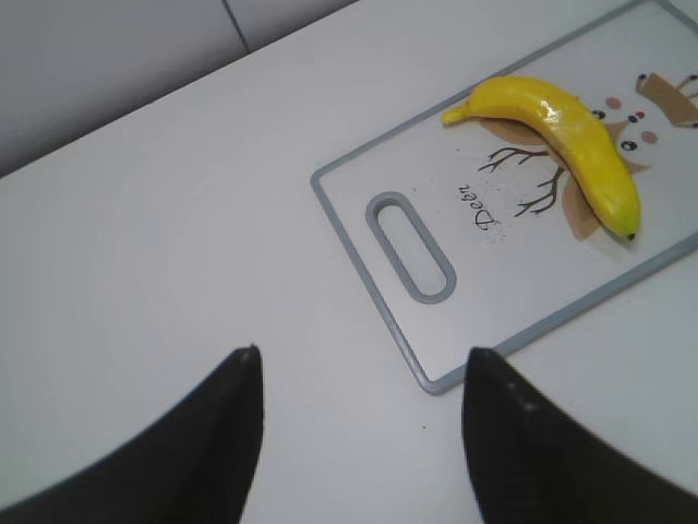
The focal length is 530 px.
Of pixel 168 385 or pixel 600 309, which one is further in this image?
pixel 168 385

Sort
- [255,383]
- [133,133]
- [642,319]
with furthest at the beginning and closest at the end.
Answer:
[133,133] → [642,319] → [255,383]

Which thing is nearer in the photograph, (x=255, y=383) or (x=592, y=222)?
(x=255, y=383)

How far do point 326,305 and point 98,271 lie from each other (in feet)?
0.790

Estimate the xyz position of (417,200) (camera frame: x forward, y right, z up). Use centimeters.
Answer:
(47.0, 6.0, 3.8)

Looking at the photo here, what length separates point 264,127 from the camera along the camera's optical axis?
22.24 inches

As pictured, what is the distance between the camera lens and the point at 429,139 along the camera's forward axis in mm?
498

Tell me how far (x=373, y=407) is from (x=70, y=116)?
48.8cm

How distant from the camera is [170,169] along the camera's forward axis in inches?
22.41

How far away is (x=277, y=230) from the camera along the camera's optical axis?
0.498 metres

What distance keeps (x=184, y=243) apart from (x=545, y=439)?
0.476m

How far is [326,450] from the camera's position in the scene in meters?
0.394

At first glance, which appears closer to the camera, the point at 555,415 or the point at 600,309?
the point at 555,415

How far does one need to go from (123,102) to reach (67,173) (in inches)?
4.20

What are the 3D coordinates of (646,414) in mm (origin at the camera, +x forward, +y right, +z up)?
(354, 194, -111)

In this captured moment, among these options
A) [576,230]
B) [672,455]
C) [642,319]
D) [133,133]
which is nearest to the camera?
[672,455]

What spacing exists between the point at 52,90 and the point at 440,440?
53.7 cm

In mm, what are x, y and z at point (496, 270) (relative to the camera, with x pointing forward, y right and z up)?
(421, 116, -20)

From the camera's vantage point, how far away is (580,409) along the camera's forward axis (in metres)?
0.365

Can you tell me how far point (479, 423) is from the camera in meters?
0.106

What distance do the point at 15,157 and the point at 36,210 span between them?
0.308 feet

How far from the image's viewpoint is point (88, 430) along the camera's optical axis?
451 millimetres

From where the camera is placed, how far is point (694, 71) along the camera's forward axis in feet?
1.536
